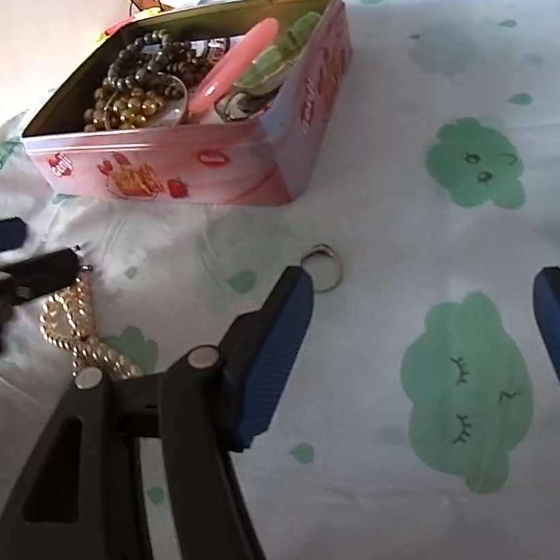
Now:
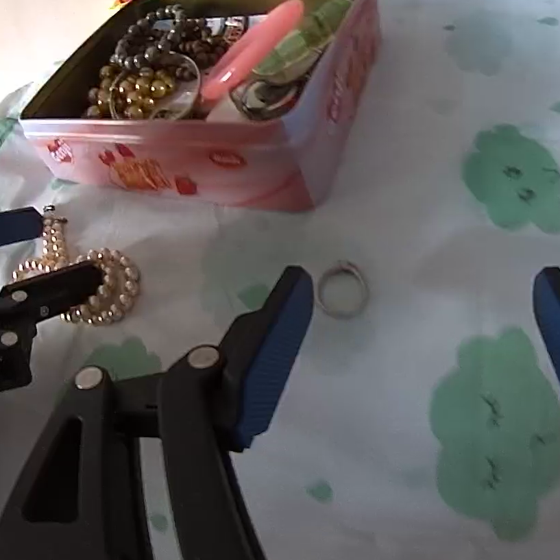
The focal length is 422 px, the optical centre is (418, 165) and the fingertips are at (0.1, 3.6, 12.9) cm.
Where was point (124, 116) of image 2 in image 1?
[118, 130]
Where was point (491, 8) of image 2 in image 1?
[454, 16]
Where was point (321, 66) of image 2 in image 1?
[294, 73]
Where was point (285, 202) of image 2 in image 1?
[266, 196]
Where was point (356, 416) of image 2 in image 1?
[334, 381]
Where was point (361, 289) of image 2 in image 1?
[336, 268]
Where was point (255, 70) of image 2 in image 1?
[236, 83]
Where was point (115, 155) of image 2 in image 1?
[112, 164]
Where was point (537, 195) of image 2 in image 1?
[495, 176]
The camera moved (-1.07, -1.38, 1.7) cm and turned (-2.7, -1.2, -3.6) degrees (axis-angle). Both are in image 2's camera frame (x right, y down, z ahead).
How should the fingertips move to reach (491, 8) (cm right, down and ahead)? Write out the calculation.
Match in image 1: (454, 16)
Lens distortion: too large to triangulate
Estimated depth ≈ 28.0 cm
Right of the camera ≈ 5.2 cm
Down from the camera ≈ -11.1 cm
Offset = (right, down, depth) − fingertips = (5.2, -11.1, 28.0) − (0.1, 3.6, 12.9) = (5.1, -14.7, 15.1) cm
Would closing now pinch that exact spot? no
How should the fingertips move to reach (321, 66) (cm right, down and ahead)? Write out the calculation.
Match in image 1: (294, 73)
Lens distortion: too large to triangulate
Estimated depth ≈ 16.3 cm
Right of the camera ≈ -3.9 cm
Down from the camera ≈ -4.0 cm
Offset = (right, down, depth) − fingertips = (-3.9, -4.0, 16.3) − (0.1, 3.6, 12.9) = (-4.0, -7.6, 3.4) cm
Would closing now pinch that exact spot? no
